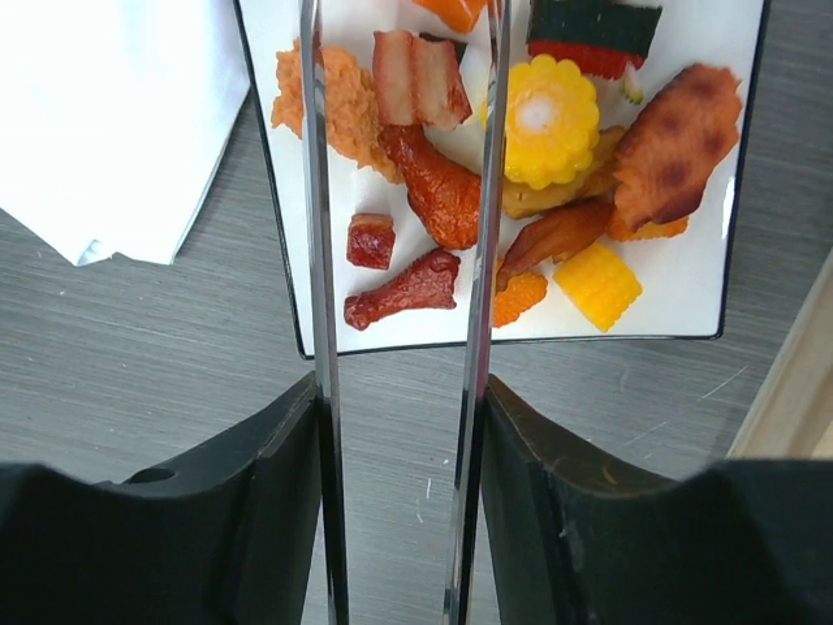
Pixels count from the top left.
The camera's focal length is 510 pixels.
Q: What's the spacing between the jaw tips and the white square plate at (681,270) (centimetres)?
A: 16.6 centimetres
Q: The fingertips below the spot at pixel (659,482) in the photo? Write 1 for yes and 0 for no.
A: 0
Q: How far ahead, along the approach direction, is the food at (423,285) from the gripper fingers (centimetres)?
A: 8.7 centimetres
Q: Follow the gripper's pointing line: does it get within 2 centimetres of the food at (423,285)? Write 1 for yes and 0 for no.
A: 0
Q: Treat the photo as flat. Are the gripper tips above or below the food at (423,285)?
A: below
